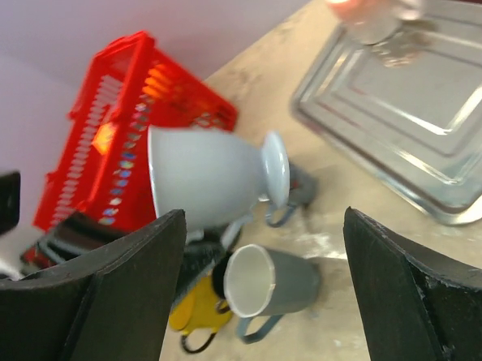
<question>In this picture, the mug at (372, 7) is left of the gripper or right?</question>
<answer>right</answer>
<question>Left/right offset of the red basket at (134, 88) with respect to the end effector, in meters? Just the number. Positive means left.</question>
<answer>+0.204</answer>
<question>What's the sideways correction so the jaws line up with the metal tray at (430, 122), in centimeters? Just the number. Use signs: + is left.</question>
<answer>-20.2</answer>
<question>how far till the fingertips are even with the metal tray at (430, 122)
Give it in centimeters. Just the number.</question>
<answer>21.8</answer>
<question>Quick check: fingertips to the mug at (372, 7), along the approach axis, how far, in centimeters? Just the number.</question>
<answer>36.1</answer>
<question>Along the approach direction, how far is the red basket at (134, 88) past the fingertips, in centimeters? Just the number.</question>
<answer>34.0</answer>
